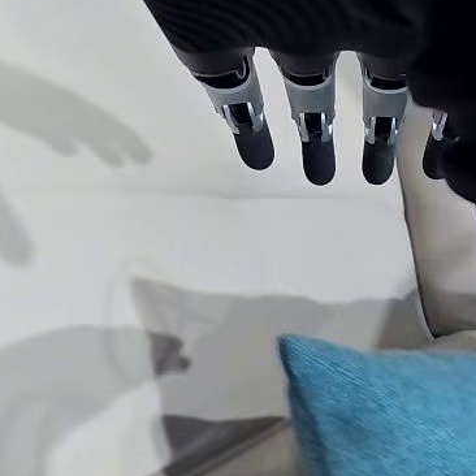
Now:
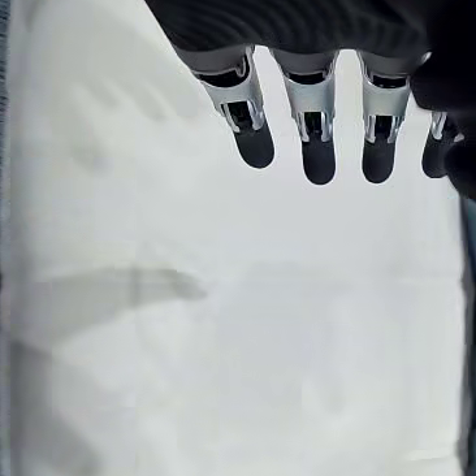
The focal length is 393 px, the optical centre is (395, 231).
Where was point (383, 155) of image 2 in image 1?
on the gripper
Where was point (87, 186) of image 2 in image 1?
out of view
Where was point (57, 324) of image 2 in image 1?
out of view
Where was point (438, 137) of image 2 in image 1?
on the gripper
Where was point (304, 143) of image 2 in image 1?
on the gripper
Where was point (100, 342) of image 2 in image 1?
out of view
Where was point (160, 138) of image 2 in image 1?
out of view
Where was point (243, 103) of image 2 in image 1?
on the gripper
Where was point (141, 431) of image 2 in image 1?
out of view
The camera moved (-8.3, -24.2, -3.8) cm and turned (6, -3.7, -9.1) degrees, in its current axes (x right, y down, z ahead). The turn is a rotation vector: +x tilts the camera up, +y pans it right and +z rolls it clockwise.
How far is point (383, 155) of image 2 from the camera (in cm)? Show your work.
Match in image 1: it moves with the camera, so can't triangulate
Depth ≈ 17.9 cm
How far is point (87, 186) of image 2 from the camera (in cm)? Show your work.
Match in image 1: out of view, so can't triangulate
Depth ≈ 22.4 cm
